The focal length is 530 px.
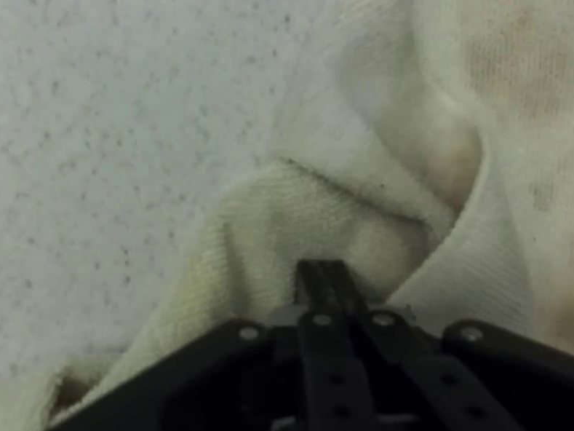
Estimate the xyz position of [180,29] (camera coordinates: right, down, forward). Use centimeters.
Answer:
(-3.1, -5.4, 15.5)

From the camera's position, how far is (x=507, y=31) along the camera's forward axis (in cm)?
18.4

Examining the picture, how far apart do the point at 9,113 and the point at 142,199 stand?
0.146 feet

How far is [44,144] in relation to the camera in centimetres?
14.6

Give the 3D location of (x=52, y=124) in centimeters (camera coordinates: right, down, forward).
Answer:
(-6.7, -2.6, 14.6)

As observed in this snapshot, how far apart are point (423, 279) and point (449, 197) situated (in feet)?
0.101

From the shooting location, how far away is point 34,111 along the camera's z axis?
145 mm

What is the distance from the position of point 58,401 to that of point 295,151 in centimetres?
10.2

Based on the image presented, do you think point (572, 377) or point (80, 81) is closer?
point (572, 377)

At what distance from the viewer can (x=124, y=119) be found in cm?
15.2

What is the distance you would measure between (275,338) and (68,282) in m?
0.068

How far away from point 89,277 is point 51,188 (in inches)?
1.13

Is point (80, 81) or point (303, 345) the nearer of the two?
point (303, 345)

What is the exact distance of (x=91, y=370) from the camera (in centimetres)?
15.3

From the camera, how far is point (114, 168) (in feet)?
0.500

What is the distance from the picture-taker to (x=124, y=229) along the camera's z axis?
0.155 meters

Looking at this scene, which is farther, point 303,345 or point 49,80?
point 49,80

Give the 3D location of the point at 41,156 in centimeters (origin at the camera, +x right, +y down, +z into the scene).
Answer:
(-7.0, -1.7, 14.6)

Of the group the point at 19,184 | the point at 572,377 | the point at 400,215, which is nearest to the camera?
the point at 572,377

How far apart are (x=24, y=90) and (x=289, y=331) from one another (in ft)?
0.323

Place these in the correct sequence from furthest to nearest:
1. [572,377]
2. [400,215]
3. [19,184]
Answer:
[400,215]
[19,184]
[572,377]

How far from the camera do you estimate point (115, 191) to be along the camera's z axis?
15.3cm

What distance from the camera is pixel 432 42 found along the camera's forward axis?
0.174 metres
